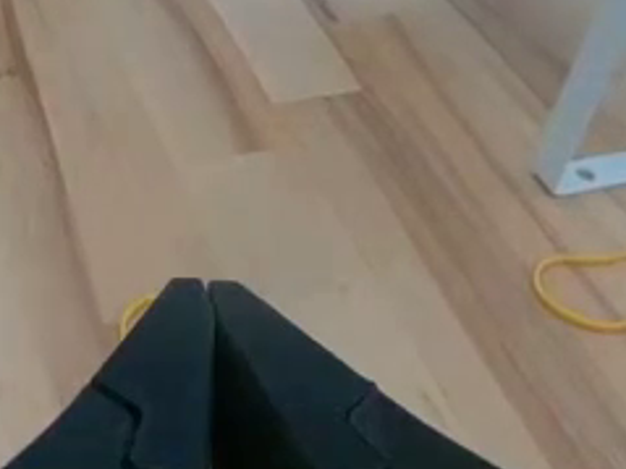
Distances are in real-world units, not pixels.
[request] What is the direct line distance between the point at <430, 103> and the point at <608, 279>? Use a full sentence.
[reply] The Euclidean distance from the point at <430, 103> to the point at <608, 279> measures 10.2cm.
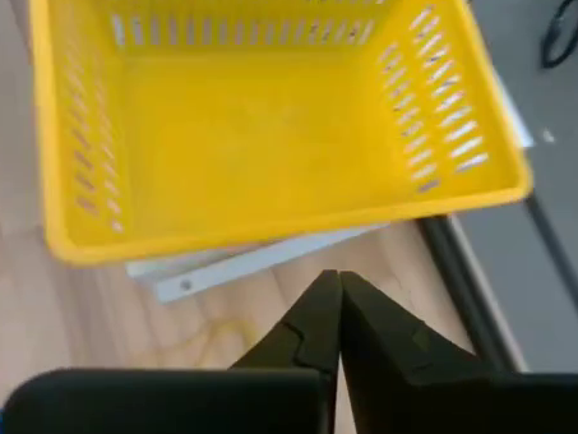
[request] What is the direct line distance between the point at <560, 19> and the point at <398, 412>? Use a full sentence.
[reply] The Euclidean distance from the point at <560, 19> to the point at <398, 412> measures 231.6cm.
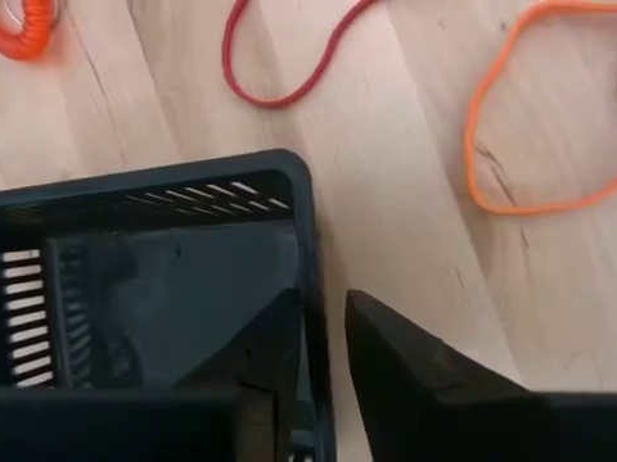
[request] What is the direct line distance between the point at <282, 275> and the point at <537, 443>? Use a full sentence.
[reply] The Euclidean distance from the point at <282, 275> to the point at <537, 443> measures 11.8cm.
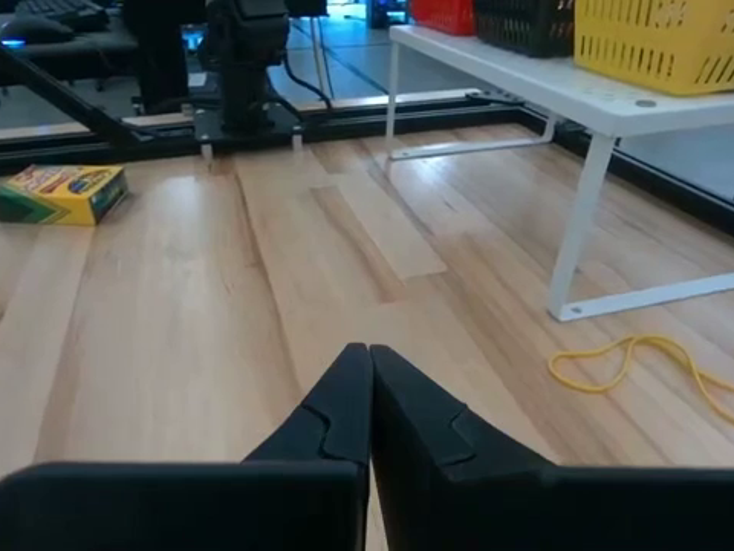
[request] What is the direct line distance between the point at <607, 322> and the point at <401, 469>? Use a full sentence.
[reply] The Euclidean distance from the point at <607, 322> to the point at <401, 469> measures 30.7cm.
